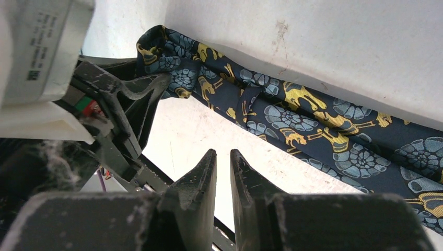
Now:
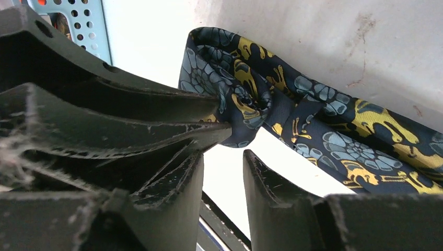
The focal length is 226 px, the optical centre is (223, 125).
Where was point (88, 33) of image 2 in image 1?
hidden
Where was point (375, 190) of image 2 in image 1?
[305, 148]
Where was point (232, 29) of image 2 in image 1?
[190, 37]
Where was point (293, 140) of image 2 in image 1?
[245, 120]
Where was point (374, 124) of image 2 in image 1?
[298, 98]
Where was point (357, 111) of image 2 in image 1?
[286, 90]
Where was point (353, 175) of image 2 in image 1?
[289, 140]
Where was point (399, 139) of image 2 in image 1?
[316, 107]
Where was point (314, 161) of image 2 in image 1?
[264, 137]
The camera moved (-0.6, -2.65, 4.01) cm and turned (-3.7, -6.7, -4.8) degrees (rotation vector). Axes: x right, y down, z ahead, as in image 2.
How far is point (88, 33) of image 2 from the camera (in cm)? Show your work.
In image 1: hidden, so can't triangulate
Estimated depth ~ 30.6 cm
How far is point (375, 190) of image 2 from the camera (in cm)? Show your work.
In image 1: (305, 148)
Lens distortion: small
Without the rotation = (305, 148) rotated by (3.7, 6.7, 4.8) degrees = (334, 142)
Parallax in y = 142 - 190 = -48 px
Pixels from centre = 142 - 125 = 17 px
Depth = (focal length * move down - pixels from centre * move ahead) / parallax = (226 * (-2.65) - 17 * 4.01) / (-48) = (-598.9 - 68.17) / (-48) = -667.07 / (-48) = 13.9 cm
